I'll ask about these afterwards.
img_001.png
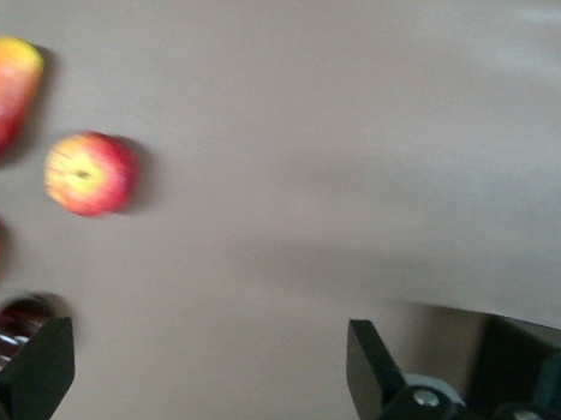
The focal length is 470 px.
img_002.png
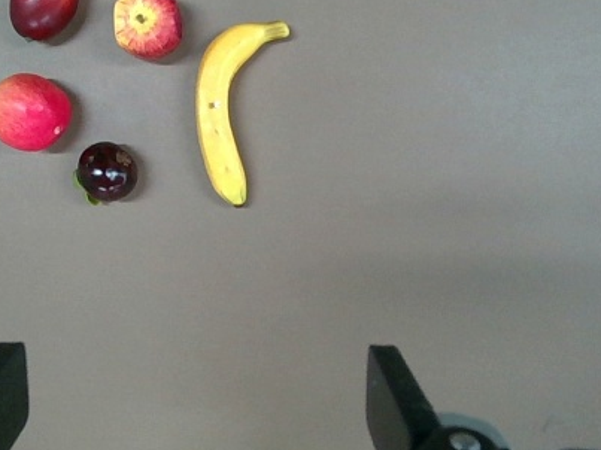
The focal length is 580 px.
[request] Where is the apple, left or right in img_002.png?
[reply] left
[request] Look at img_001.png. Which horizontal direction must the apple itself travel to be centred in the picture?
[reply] right
